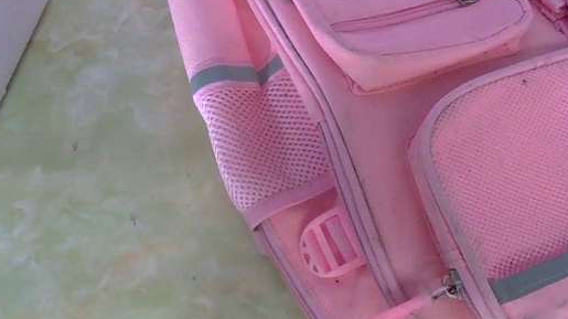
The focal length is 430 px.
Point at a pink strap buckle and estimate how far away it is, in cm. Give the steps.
Location: (331, 250)
Endpoints: (317, 218), (340, 274)
Size in pixels = √((340 − 317)² + (274 − 218)²) = 61 px
Real size ≈ 3.3 cm
Depth = focal length × real size ÷ size in pixels = 430 × 3.3 ÷ 61 = 23.3 cm
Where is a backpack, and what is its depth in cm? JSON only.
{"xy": [429, 108], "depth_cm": 21.0}
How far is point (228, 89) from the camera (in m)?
0.245
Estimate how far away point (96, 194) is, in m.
0.269
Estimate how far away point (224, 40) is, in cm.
25.6
